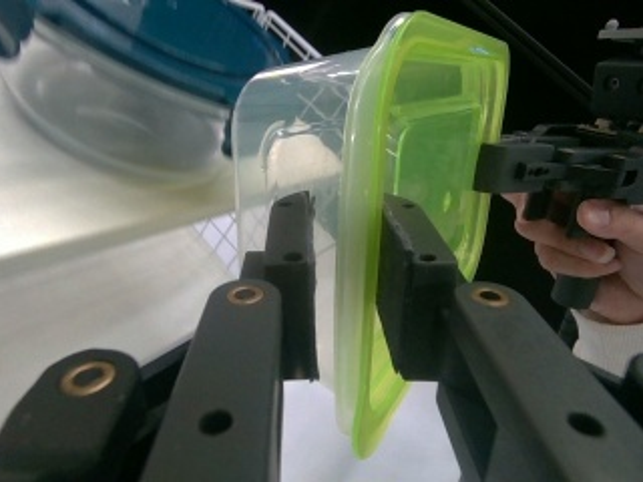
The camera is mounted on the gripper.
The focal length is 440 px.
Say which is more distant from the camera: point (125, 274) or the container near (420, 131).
Point (125, 274)
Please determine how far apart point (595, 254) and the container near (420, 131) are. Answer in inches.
5.9 in
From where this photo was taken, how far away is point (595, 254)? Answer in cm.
26.0 cm
